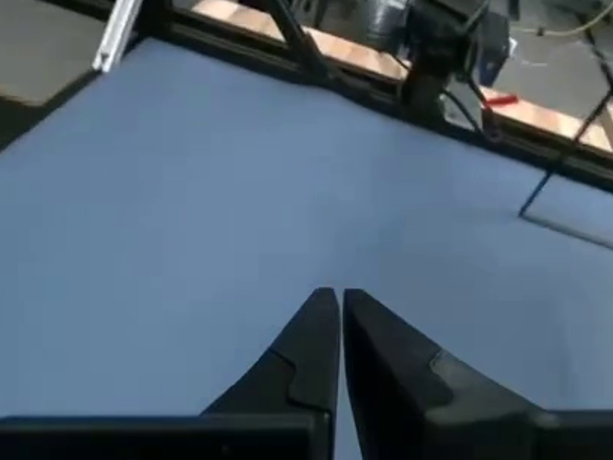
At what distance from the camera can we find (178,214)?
434 mm

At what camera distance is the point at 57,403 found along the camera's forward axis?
299 millimetres

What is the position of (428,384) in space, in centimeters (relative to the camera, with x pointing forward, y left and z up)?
(6.5, -1.6, -2.1)

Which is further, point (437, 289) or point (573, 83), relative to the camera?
point (573, 83)

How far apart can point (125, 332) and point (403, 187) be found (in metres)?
0.325

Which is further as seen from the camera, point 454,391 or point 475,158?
point 475,158

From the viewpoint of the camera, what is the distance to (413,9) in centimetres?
56.9

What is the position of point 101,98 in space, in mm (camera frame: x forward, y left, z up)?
(530, 224, 144)

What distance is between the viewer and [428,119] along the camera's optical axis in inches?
24.73

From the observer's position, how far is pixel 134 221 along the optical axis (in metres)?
0.417

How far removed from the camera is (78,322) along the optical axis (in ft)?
1.117

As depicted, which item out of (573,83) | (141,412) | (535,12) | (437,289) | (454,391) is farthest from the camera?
(535,12)

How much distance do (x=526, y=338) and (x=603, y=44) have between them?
4.112 metres

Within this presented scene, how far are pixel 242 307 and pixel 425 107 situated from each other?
38.7 centimetres

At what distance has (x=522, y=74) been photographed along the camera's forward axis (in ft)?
9.704

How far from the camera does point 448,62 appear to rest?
59.1 cm

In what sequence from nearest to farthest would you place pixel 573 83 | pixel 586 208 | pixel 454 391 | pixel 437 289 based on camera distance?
1. pixel 454 391
2. pixel 437 289
3. pixel 586 208
4. pixel 573 83

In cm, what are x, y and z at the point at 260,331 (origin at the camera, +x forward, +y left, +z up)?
(36.8, 3.4, -7.6)

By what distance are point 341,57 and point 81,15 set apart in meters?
0.359

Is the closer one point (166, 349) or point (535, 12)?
point (166, 349)

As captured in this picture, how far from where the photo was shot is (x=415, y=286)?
1.429ft

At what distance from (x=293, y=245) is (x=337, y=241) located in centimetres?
4.3

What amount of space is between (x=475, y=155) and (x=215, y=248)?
1.206 feet
